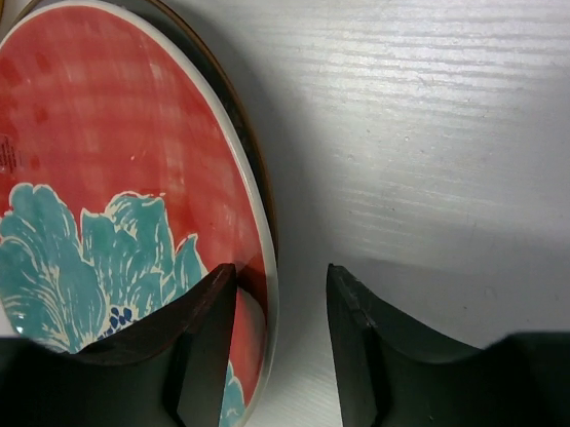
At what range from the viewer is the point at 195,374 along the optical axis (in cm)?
8.2

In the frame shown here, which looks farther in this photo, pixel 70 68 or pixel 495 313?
pixel 70 68

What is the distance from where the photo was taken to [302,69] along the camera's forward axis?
0.501 ft

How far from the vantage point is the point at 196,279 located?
172mm

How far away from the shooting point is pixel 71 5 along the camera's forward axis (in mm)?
157

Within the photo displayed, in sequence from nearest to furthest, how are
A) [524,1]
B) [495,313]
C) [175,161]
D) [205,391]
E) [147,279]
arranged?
[205,391], [524,1], [495,313], [175,161], [147,279]

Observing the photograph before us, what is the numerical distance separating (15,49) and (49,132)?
0.040 metres

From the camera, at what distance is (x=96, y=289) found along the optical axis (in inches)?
8.51

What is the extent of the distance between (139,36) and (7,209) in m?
0.158

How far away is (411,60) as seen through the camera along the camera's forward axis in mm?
133

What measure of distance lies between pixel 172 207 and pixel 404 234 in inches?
3.75

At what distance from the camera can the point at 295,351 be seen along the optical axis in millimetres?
184

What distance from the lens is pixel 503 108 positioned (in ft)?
0.402

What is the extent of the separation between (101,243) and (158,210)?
50 mm

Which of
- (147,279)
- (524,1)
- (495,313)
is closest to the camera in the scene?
(524,1)

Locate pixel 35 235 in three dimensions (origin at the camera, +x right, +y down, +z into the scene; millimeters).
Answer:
(-147, 13, 234)

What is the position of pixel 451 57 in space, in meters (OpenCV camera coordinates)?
(0.052, -0.049, 0.127)

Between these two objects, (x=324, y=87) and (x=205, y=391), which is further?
(x=324, y=87)

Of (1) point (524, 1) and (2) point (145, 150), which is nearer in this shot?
(1) point (524, 1)

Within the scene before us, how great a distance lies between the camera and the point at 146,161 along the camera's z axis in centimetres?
17.5

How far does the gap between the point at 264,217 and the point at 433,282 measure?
6.5 centimetres

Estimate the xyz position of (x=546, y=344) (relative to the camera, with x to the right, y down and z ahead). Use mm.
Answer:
(22, 11, 33)

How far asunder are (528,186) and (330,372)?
10.8 centimetres
